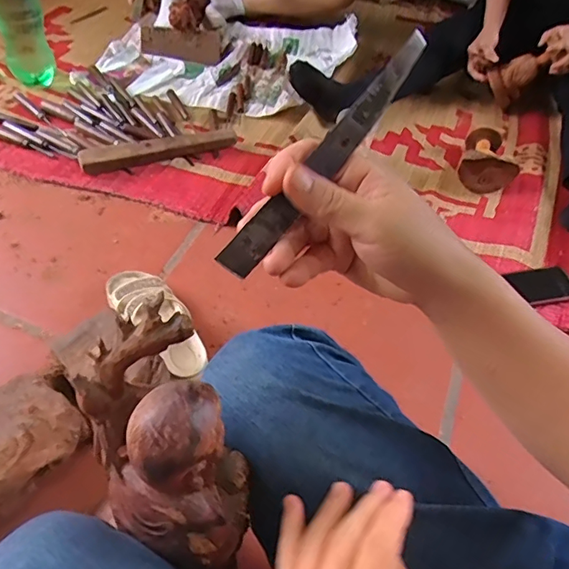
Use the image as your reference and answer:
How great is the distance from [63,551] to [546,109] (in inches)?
54.78

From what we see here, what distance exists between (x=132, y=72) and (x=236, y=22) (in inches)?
15.41

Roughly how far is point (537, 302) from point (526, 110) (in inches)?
26.44

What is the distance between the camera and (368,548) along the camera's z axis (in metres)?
0.26

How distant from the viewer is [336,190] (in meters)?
0.27

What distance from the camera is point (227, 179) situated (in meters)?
1.02

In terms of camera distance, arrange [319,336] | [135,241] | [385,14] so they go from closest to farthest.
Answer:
[319,336]
[135,241]
[385,14]

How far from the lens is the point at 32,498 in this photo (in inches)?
22.78

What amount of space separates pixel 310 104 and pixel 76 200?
565mm

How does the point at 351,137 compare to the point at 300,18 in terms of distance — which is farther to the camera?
the point at 300,18

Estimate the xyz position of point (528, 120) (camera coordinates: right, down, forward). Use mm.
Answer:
(600, -404, 1217)

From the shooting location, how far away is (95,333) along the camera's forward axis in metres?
0.65

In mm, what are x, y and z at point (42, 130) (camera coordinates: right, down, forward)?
(-505, -321, 1031)

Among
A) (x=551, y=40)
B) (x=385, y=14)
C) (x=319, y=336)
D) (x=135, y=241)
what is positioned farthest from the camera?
(x=385, y=14)

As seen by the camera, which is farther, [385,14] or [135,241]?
[385,14]

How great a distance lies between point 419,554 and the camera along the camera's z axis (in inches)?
13.27

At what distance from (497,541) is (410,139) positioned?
97.8cm

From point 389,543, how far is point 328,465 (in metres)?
0.08

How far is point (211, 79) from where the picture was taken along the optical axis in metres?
1.22

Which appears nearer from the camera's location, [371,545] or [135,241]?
[371,545]

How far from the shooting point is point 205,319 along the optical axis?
780 millimetres

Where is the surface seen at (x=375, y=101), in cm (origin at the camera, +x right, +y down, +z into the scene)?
(5.1, -10.3, 28.0)

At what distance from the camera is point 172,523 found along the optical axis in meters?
0.29
